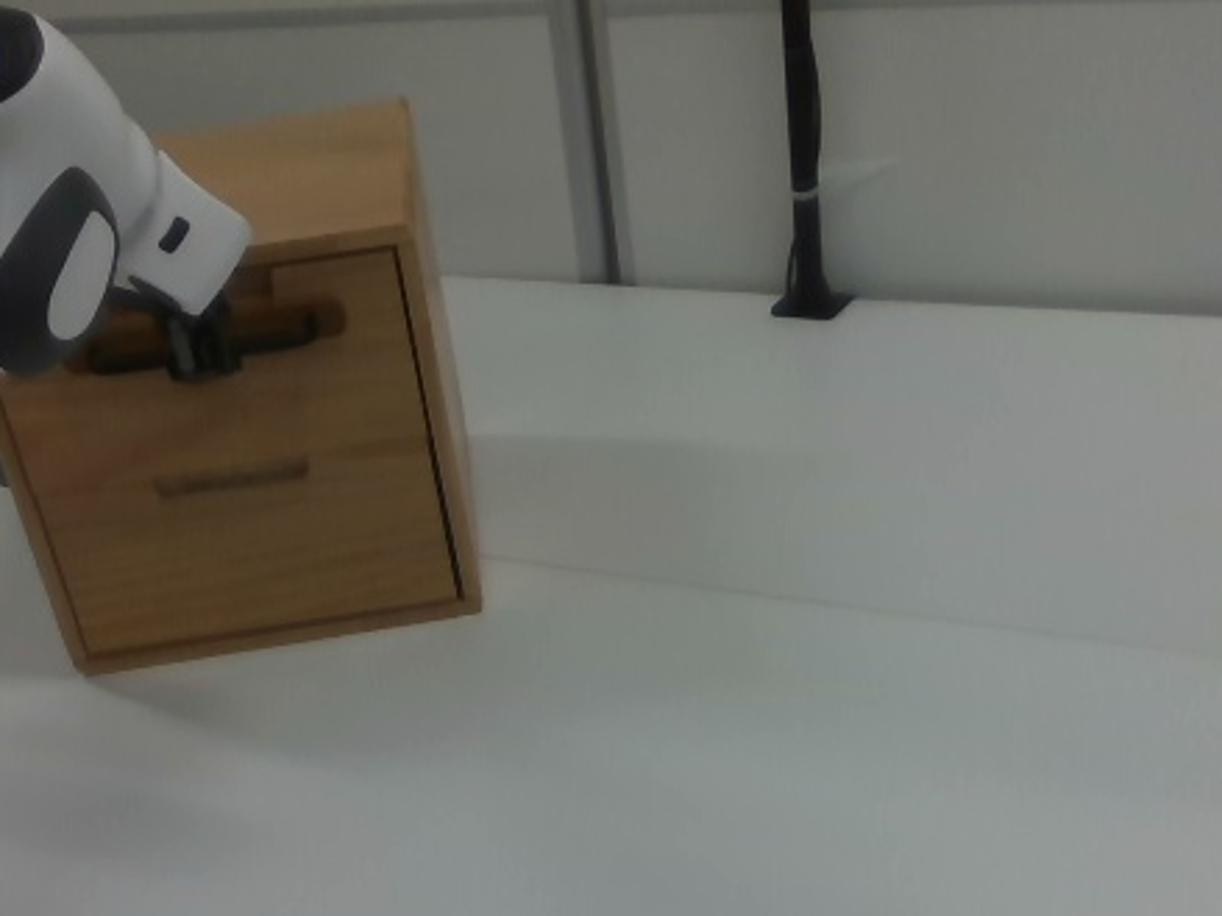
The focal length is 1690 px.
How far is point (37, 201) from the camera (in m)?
0.874
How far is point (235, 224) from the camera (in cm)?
98.6
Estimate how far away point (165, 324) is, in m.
1.085
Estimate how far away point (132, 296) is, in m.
1.045
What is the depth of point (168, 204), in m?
0.980
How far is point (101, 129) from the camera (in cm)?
90.1
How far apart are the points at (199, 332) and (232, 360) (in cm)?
5.3
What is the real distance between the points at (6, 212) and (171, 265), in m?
0.128
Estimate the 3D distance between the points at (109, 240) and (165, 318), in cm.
16.2
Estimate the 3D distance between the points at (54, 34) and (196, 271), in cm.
15.5
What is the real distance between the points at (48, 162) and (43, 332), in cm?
8.7
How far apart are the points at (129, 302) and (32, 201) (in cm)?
18.4
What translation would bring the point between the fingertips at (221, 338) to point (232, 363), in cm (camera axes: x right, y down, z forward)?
1.2, 2.1, -1.8
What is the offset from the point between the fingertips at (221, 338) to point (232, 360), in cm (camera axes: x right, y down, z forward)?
1.2, 2.0, -2.2
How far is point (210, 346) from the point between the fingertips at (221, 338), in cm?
5.8
